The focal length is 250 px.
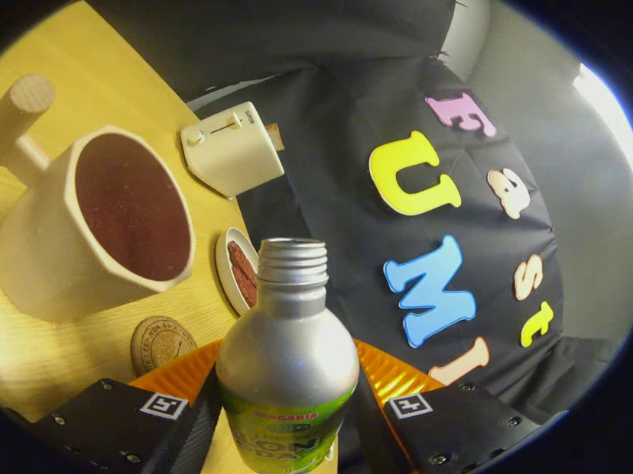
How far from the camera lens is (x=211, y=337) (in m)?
0.23

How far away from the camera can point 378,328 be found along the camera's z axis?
2.240 ft

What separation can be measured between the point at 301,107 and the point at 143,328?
0.89 m

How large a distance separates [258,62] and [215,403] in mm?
1042

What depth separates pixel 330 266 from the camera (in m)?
0.70

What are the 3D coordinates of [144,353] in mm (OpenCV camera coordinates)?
(-114, 92, 123)

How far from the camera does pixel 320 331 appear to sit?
0.09 metres

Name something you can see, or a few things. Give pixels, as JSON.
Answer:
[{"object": "table", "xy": [40, 363]}]

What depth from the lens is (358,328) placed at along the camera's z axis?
67.9cm

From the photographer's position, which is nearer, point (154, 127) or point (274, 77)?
point (154, 127)

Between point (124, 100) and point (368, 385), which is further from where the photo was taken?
point (124, 100)

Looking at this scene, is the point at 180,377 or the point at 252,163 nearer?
the point at 180,377

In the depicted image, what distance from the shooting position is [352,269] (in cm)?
70.3

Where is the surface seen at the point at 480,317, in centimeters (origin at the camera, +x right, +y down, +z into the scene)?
(59.7, 31.4, 71.0)

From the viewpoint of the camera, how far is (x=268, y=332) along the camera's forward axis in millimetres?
89

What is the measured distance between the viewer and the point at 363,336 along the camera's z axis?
0.68 meters

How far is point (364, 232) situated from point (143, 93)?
66.6 cm

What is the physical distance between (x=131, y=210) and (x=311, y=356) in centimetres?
11.4
